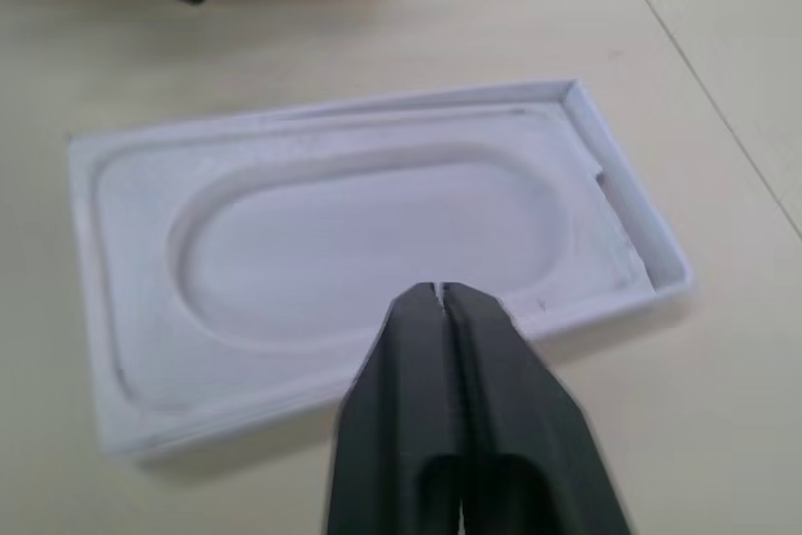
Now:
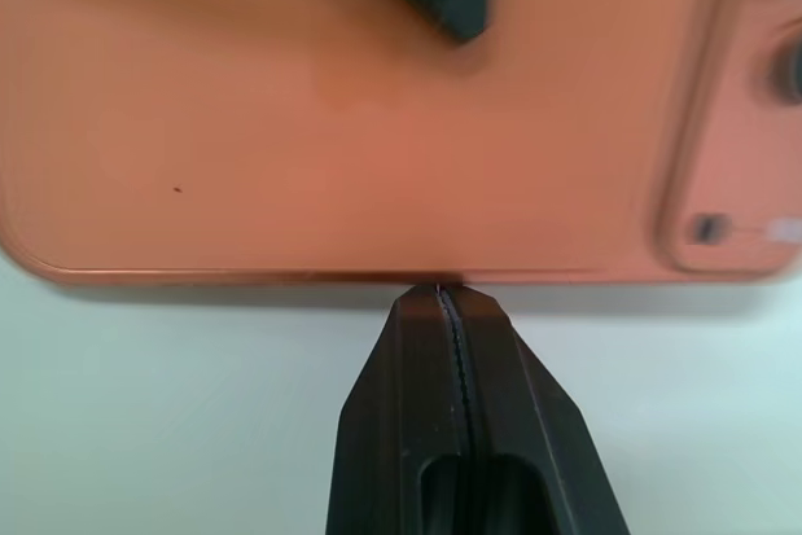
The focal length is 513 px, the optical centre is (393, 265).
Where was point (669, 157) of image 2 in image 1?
out of view
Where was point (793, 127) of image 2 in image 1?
out of view
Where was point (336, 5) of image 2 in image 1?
out of view
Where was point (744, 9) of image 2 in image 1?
out of view
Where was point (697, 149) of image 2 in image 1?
out of view
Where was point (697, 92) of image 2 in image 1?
out of view
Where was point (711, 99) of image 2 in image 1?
out of view
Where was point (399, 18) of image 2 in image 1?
out of view
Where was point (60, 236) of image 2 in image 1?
out of view
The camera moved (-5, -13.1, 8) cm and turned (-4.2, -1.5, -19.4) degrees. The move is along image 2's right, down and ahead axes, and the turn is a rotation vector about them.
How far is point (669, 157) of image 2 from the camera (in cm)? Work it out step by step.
In image 1: out of view, so can't triangulate
Estimated depth ≈ 9.2 cm
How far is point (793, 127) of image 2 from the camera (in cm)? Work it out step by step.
In image 1: out of view, so can't triangulate
Estimated depth ≈ 9.1 cm
